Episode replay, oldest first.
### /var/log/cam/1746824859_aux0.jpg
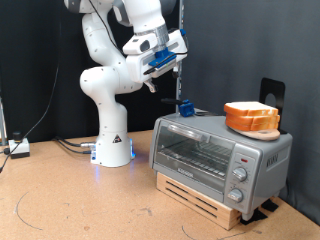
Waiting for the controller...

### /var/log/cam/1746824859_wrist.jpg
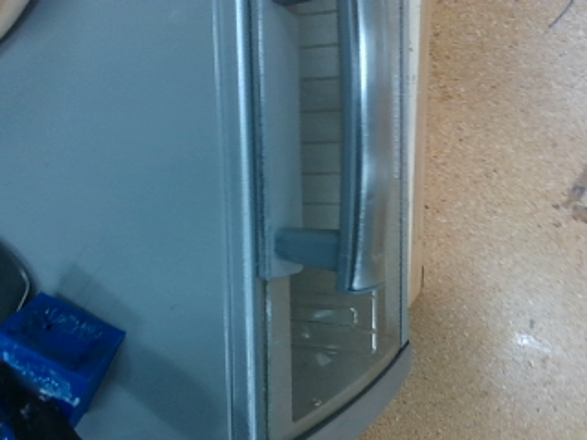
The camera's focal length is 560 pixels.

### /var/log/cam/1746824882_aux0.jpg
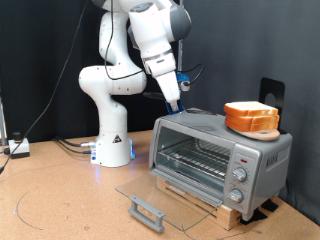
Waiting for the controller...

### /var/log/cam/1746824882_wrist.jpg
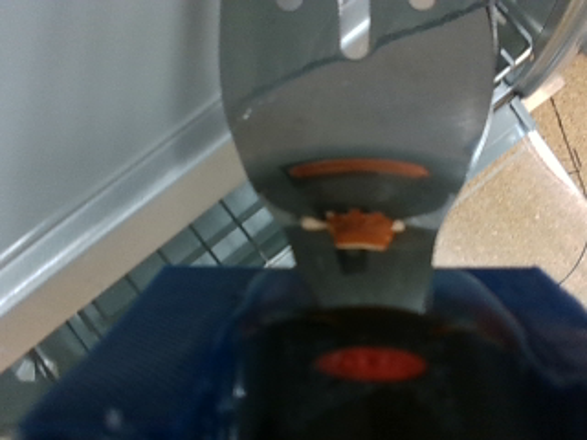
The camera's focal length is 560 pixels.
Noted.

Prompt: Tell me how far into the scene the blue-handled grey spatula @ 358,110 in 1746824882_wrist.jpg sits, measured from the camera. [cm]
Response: 9.2 centimeters

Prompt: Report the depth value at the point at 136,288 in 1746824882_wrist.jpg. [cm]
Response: 25.4 centimeters

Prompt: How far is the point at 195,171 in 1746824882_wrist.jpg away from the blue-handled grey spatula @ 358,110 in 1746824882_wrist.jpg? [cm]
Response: 7.1 centimeters

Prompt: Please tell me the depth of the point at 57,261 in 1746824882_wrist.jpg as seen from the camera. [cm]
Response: 14.6 centimeters

